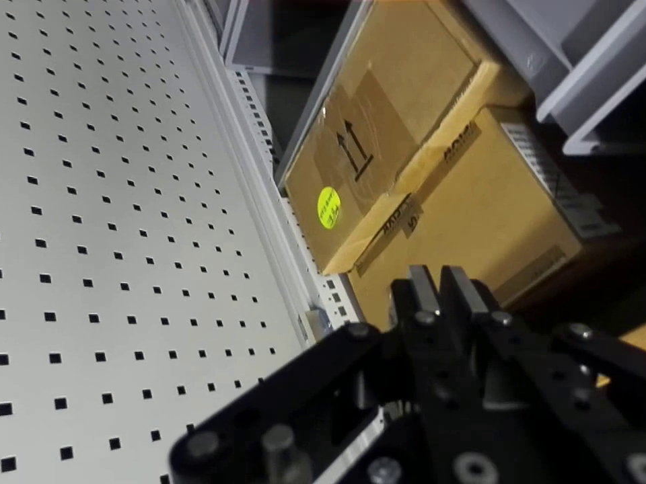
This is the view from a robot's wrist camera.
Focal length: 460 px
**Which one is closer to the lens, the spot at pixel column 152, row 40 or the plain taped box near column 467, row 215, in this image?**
plain taped box near column 467, row 215

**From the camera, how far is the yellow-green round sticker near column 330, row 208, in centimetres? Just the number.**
71.9

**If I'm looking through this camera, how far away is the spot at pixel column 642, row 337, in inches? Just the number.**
13.1

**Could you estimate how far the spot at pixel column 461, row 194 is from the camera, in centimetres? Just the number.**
55.4

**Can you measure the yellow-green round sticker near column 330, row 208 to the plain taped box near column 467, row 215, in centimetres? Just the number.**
23.7

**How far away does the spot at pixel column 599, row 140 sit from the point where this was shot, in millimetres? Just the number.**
418

